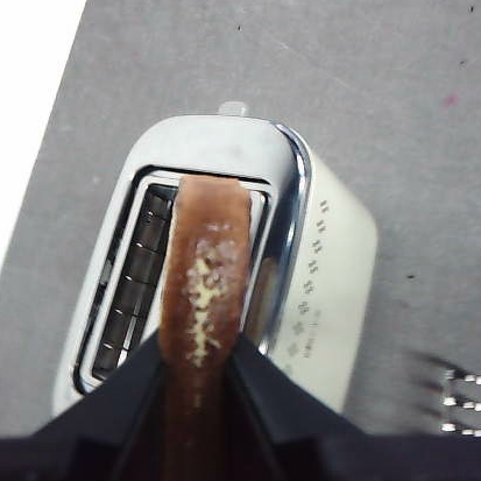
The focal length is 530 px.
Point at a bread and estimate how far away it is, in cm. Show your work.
Position in the image: (204, 270)
Endpoints: (160, 339), (233, 347)
Size in pixels = √((233 - 160)² + (347 - 339)²) = 73 px
Real size ≈ 1.5 cm
Distance = focal length × real size / size in pixels = 530 × 1.5 / 73 = 10.9 cm
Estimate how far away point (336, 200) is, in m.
0.359
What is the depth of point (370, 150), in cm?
49.3
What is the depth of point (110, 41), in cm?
74.7
